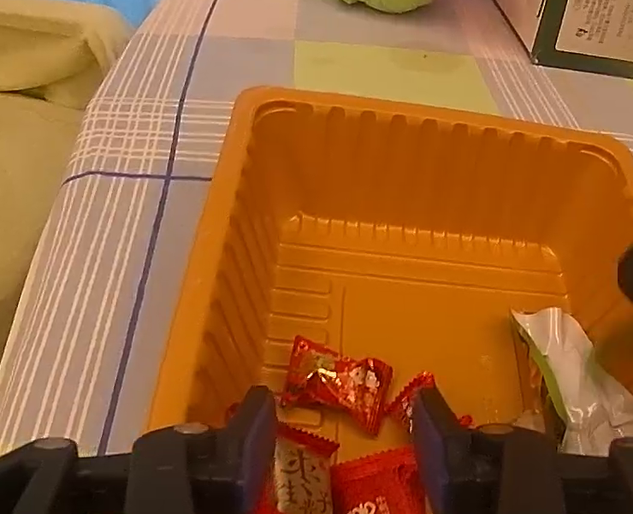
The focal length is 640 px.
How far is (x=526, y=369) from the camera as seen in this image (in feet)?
0.95

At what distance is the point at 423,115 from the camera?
12.58 inches

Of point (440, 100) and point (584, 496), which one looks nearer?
point (584, 496)

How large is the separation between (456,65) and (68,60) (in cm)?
71.5

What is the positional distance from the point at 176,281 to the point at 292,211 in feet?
0.25

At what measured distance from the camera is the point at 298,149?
1.083ft

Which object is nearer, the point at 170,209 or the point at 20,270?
the point at 170,209

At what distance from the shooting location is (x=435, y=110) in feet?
1.06

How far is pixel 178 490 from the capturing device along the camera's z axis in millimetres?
81

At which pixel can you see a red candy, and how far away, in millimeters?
(335, 381), 263 millimeters

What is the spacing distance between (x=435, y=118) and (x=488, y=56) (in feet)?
0.74

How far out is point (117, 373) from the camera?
27.8cm

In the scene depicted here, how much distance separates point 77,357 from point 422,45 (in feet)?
1.23

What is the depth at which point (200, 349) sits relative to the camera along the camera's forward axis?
214 mm

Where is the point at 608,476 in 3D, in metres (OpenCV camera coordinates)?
(0.045, 0.034, 0.088)

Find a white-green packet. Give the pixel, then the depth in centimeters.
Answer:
[562, 364], 26.6 centimeters

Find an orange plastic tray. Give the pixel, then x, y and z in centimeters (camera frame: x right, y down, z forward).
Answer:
(417, 116), at (5.1, -7.2, 31.9)

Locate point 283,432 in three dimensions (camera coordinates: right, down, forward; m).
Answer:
(-0.013, 0.065, 0.230)

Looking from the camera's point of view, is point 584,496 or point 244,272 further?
point 244,272

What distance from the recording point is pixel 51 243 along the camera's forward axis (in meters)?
0.33
